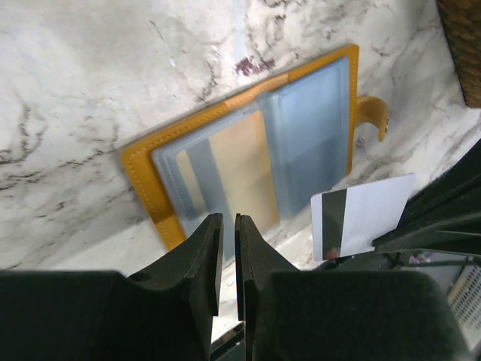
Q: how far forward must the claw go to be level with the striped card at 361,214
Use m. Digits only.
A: 0.013
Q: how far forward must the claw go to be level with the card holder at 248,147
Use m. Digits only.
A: 0.038
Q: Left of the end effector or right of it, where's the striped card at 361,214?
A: right
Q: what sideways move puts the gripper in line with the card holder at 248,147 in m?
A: right: 0.010
